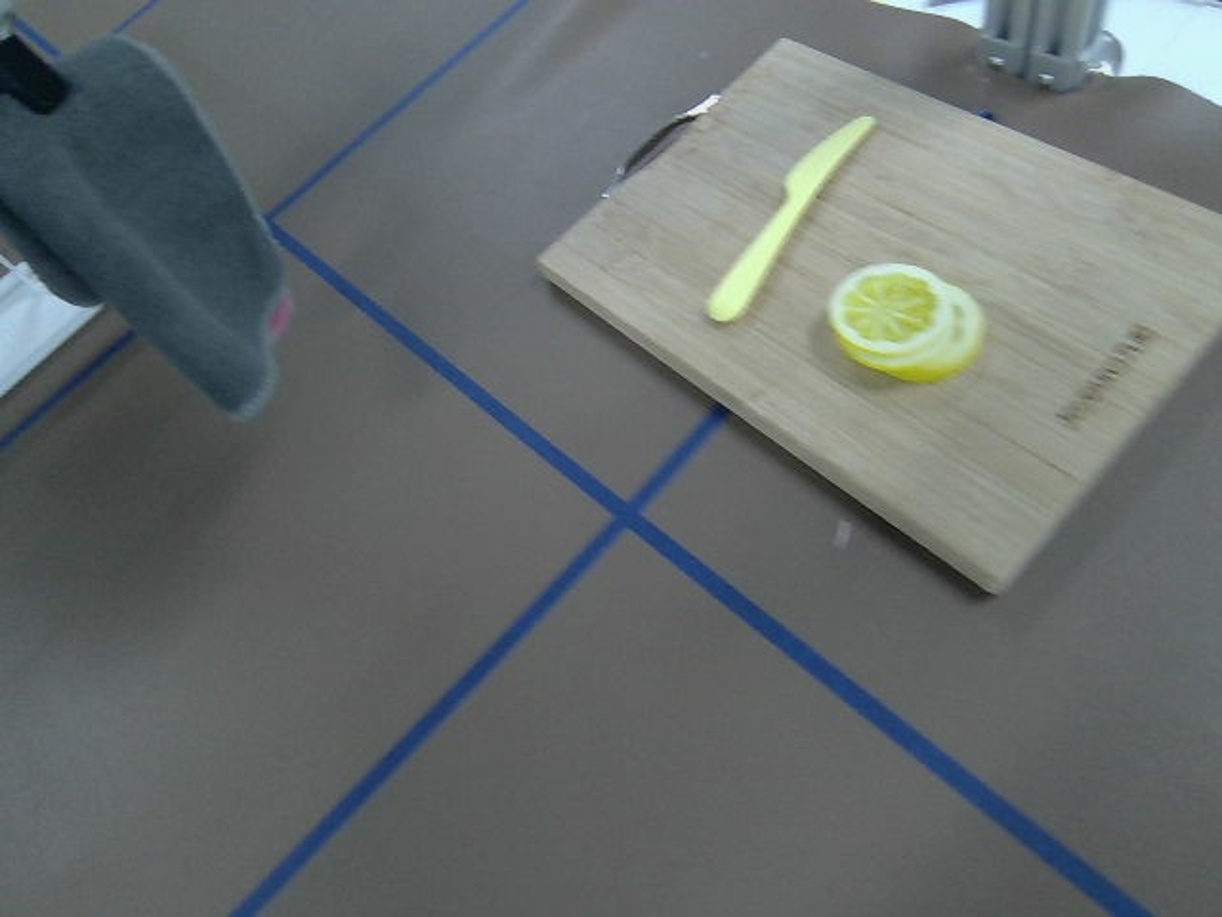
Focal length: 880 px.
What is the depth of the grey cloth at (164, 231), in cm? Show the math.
Real size ≈ 10.1 cm
Edge pixels: (60, 296), (242, 184)
Size in the image = √((242 - 60)² + (296 - 184)²) = 214 px
Depth = focal length · real size / size in the image = 880 · 10.1 / 214 = 41.5 cm
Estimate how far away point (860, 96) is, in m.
0.560
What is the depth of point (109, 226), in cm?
40.6
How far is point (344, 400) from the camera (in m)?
0.564
